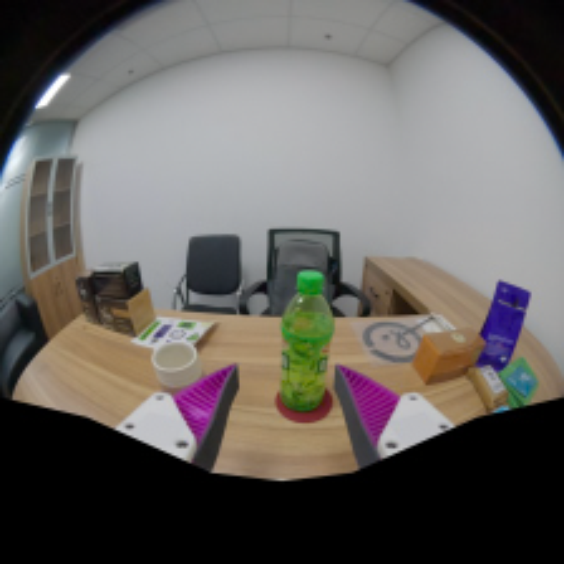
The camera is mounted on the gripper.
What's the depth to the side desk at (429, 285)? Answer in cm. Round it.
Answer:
79
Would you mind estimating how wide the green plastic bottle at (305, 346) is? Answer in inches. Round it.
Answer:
2
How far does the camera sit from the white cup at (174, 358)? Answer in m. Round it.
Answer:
0.31
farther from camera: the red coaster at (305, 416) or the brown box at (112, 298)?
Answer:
brown box
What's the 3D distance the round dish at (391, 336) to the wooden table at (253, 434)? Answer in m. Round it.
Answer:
0.38
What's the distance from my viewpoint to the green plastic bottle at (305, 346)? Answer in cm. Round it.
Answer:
23
